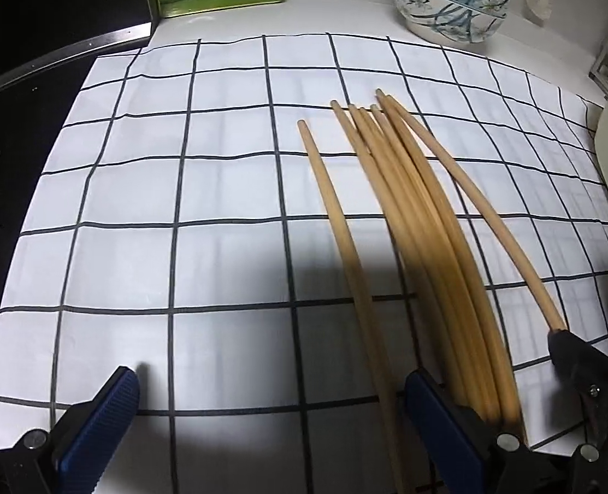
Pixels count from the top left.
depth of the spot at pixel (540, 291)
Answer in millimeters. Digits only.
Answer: 140
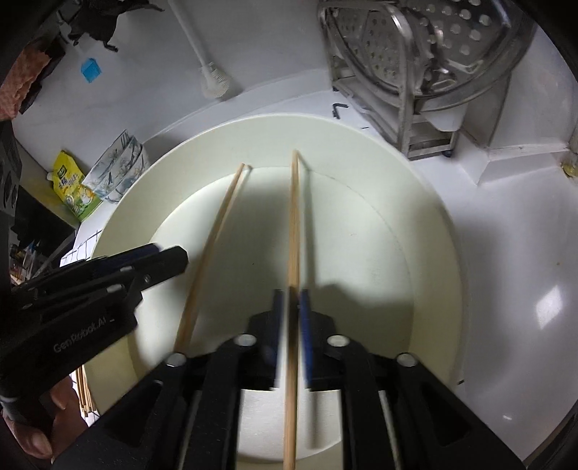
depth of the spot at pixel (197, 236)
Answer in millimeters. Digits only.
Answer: 197
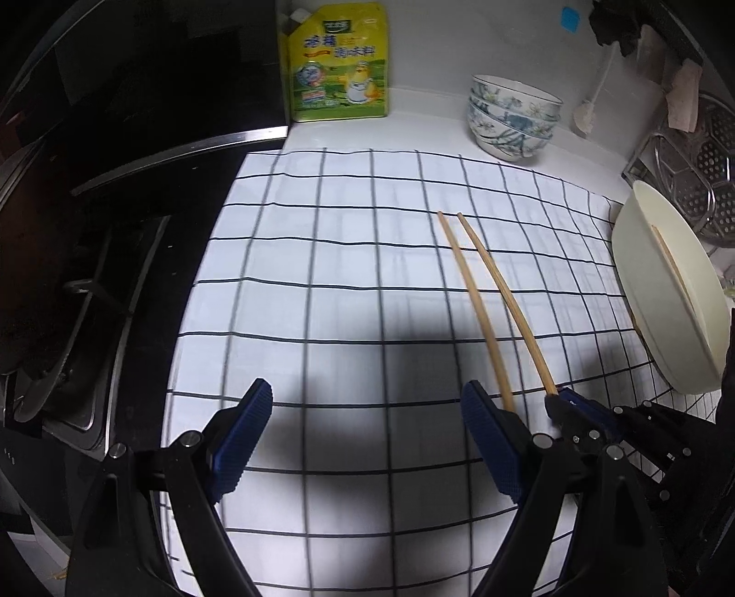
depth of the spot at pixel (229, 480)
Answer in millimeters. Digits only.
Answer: 66
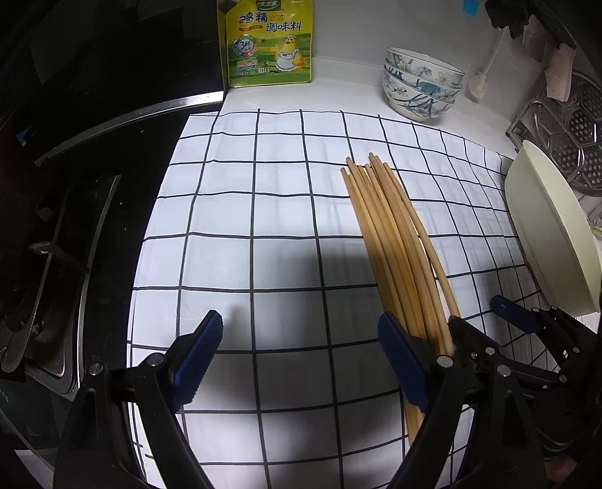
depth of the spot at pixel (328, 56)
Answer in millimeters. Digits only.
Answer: 270
